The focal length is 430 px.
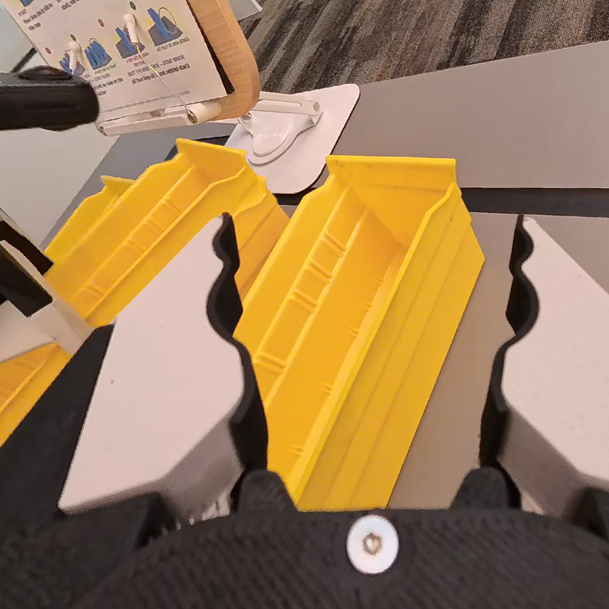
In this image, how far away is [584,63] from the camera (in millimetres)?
304

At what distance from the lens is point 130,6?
1.154 ft

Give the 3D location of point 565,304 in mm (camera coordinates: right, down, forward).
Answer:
(56, 0, 83)

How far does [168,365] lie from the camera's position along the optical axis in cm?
8.6

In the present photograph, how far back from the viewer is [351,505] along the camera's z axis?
9.63 inches

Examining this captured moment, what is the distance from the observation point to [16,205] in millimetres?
2804

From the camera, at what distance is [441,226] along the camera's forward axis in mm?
232

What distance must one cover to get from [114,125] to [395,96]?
309mm

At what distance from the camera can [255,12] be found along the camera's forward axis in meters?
3.139

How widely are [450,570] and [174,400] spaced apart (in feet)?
0.161

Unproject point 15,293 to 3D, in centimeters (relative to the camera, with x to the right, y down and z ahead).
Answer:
(-14.8, -1.0, 26.2)

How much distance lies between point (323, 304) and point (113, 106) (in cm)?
34.8

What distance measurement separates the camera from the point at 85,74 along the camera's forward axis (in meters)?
0.475

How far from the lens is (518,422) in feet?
0.219

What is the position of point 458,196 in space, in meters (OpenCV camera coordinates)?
(0.093, -0.065, 0.236)
